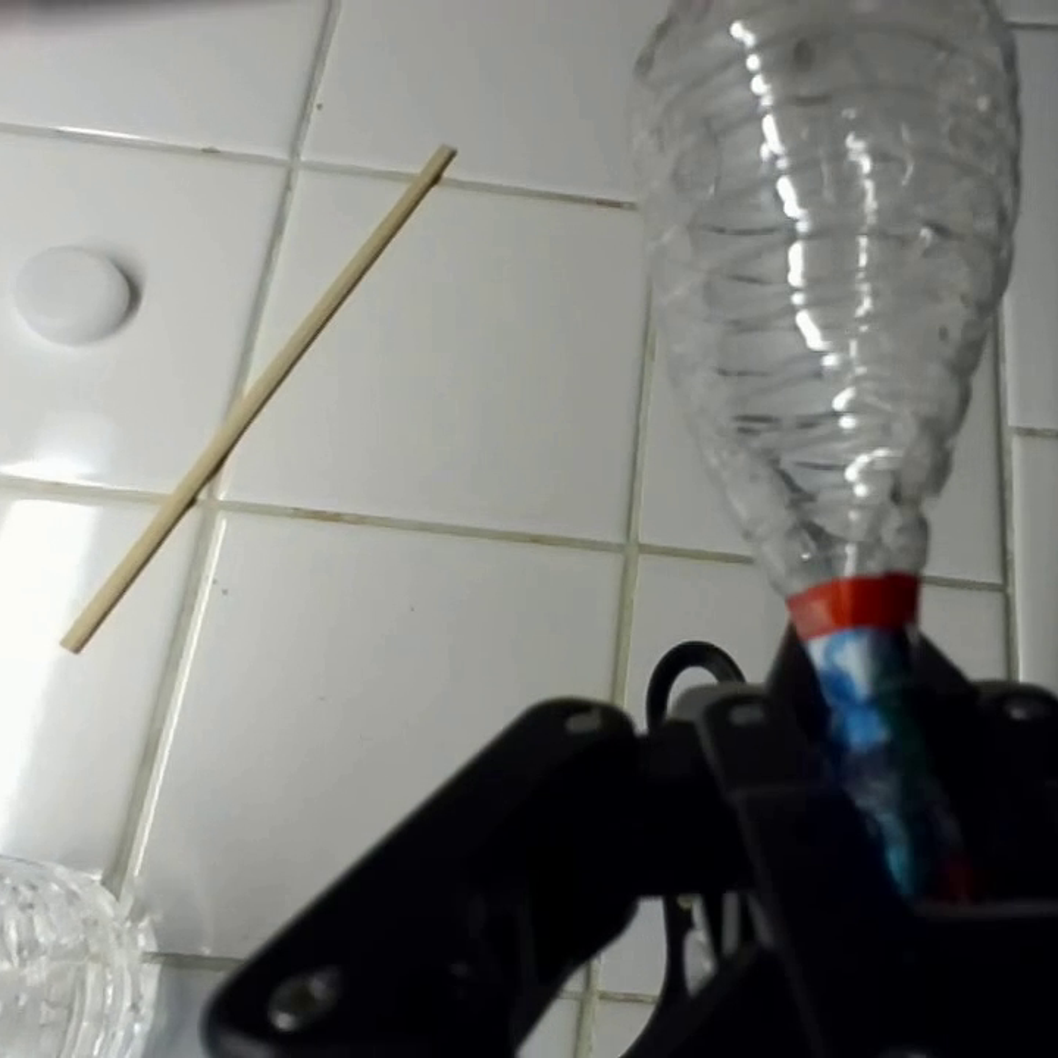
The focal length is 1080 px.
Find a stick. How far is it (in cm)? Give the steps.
Location: (253, 398)
Edge pixels: (66, 650), (446, 147)
Apparent span = sqrt((446 - 66)**2 + (650 - 147)**2) = 630 px
Real span ~ 18.6 cm
Distance = focal length * real span / apparent span = 1080 * 18.6 / 630 = 31.9 cm
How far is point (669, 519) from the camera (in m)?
0.301
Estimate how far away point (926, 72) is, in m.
0.139
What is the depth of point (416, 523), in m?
0.296
